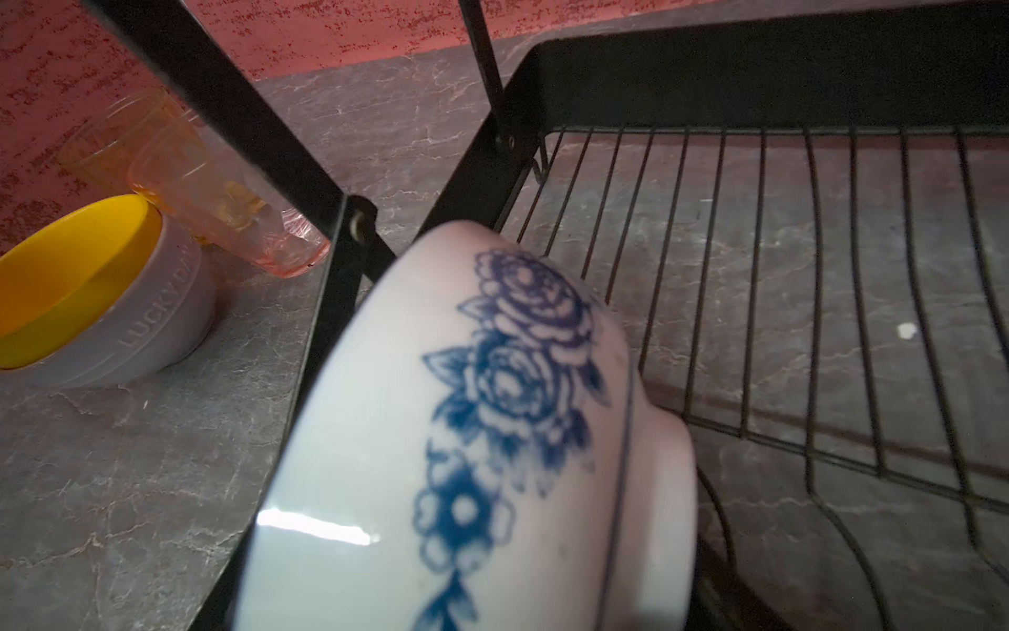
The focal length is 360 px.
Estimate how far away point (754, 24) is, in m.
0.158
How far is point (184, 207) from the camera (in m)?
0.192
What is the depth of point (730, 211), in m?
0.185
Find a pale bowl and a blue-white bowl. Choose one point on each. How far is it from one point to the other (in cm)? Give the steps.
Pale bowl: pixel (158, 327), depth ≈ 20.7 cm
Blue-white bowl: pixel (464, 437), depth ≈ 5.3 cm
Offset across the image ≈ 19.3 cm
Depth offset = 20.7 - 5.3 = 15.4 cm
Straight-line distance = √(offset across the image² + depth offset²) = √(19.3² + 15.4²) = 24.7 cm
